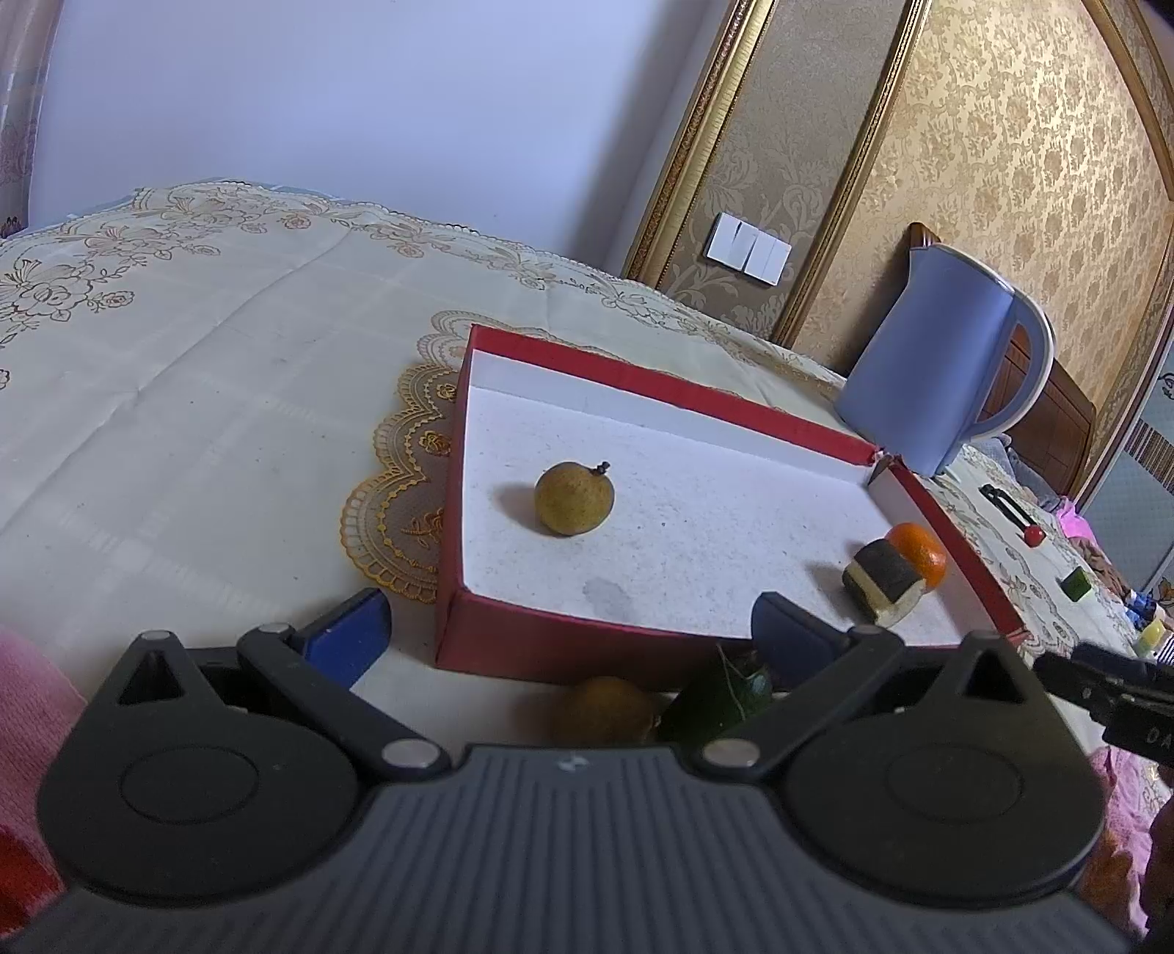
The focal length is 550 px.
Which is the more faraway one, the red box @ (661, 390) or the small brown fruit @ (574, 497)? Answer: The red box is the more distant one.
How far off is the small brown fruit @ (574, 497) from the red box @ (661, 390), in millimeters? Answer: Approximately 132 mm.
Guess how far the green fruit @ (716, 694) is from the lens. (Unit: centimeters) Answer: The green fruit @ (716, 694) sits about 13.4 cm away.
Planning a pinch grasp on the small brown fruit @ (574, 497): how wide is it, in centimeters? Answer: My estimate is 3.0 cm.
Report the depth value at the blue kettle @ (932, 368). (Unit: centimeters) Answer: Somewhere near 44.8 cm.
